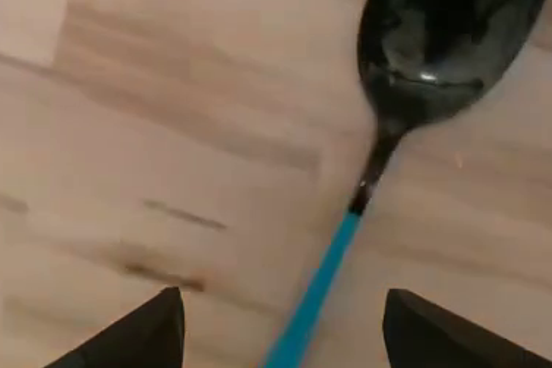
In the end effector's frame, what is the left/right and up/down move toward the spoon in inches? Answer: 1.7 inches right; 2.6 inches up
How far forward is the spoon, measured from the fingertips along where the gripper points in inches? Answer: about 1.7 inches
